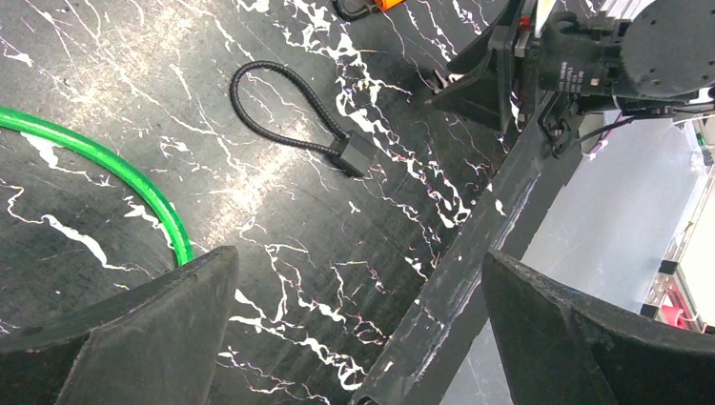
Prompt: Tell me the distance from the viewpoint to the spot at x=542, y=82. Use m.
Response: Roughly 0.33 meters from the viewpoint.

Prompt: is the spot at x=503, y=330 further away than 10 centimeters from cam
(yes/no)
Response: yes

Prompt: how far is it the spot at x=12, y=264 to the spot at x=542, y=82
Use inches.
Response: I get 16 inches.

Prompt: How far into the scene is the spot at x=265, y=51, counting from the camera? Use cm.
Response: It's roughly 34 centimeters from the lens.

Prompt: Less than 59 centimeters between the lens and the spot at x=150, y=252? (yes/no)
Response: yes

